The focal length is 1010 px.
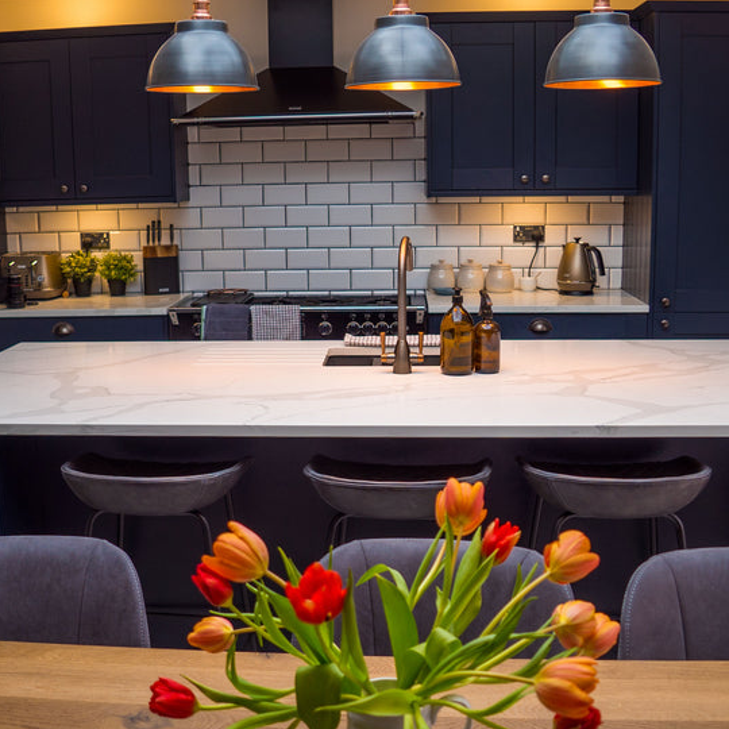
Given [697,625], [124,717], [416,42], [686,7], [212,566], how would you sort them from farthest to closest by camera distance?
[686,7], [416,42], [697,625], [124,717], [212,566]

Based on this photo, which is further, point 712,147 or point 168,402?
point 712,147

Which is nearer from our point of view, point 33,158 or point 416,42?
point 416,42

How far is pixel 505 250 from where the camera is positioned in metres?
5.52

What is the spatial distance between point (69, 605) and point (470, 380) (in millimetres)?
1535

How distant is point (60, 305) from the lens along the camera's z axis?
5.21 metres

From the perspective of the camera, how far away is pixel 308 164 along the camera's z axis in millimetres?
5527

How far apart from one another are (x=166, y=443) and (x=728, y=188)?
3.23 m

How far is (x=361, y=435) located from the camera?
243 centimetres

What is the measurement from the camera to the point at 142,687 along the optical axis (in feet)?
4.70

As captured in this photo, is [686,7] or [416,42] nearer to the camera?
[416,42]

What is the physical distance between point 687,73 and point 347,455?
9.90 feet

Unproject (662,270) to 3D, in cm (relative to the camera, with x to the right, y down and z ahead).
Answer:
(146, -46, 492)

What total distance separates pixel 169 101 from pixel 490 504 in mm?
3180

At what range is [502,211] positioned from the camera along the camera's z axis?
548 centimetres

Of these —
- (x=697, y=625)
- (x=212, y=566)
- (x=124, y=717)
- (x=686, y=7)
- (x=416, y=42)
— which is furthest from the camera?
(x=686, y=7)

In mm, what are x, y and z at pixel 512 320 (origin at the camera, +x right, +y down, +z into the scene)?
(719, -213, 4911)

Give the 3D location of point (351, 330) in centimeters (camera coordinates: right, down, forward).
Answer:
(-6, -17, 486)

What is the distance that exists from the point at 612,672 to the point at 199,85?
199 cm

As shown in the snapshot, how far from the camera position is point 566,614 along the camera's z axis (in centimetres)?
88

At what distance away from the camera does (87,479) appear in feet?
8.32

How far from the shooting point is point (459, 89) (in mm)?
5084

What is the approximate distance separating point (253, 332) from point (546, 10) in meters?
2.32
